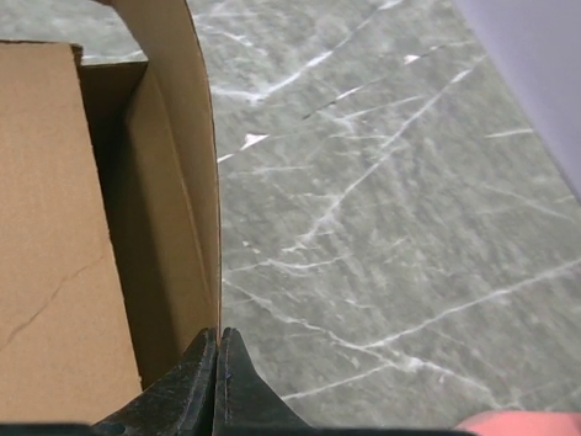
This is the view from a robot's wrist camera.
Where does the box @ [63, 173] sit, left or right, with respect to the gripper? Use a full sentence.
The side of the gripper that the box @ [63, 173] is on is the left.

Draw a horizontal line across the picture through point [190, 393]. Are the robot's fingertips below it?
No.

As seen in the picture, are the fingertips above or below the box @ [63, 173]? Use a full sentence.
The fingertips appear below the box @ [63, 173] in the picture.

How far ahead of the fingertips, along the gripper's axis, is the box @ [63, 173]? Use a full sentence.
Ignoring sideways offset, the box @ [63, 173] is ahead of the fingertips along the gripper's pointing direction by 60 millimetres.

